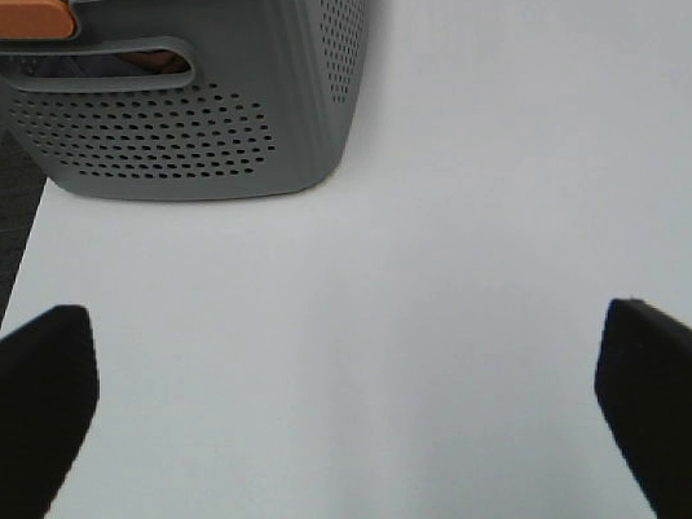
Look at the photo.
What would it take, sideways and vertically, for the arm to point at the orange handle located at (7, 17)? -> left by 6.8 in; up by 1.3 in
What is the fingertip distance to the grey perforated basket located at (195, 118)? -> around 11.8 in
How far in the gripper's pointing direction does the orange handle located at (7, 17) lie beyond the fingertips? -> around 9.5 in
